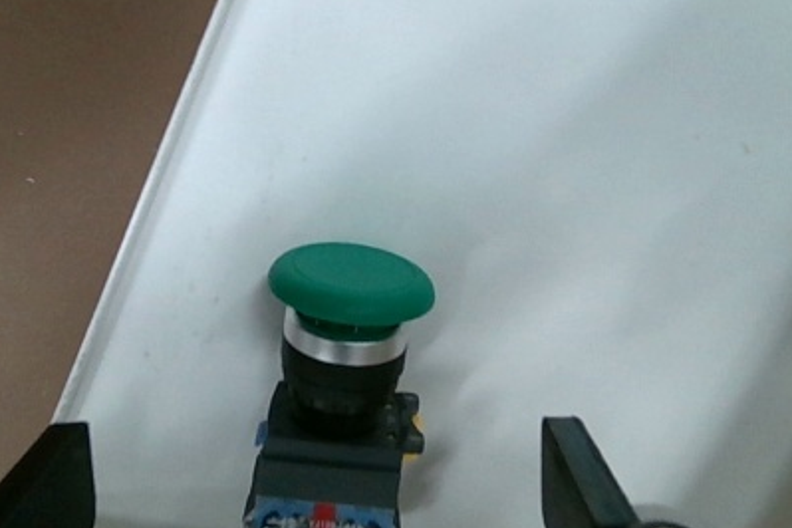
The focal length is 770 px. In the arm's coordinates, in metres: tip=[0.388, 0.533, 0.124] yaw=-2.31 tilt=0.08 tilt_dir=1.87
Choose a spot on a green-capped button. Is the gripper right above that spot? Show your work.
Green-capped button: at (338, 282)
Going straight down, the gripper lands at: (320, 419)
Gap right in the image ~ 0.004 m
Gap up in the image ~ 0.031 m
Image right, in the arm's axes = (cos(yaw), sin(yaw)) = (cos(-2.31), sin(-2.31)) = (-0.674, -0.739)
Image up, in the arm's axes = (-sin(yaw), cos(yaw)) = (0.739, -0.674)
Move = gap right * image right + gap up * image up = 0.004 * (-0.674, -0.739) + 0.031 * (0.739, -0.674) = (0.020, -0.024) m
Target = tip + move = (0.388, 0.533) + (0.020, -0.024) = (0.408, 0.509) m
Length of the move = sqrt(0.020**2 + (-0.024)**2) = 0.031 m
Lined up (within 0.02 m)? 0.031 >= 0.02, so no
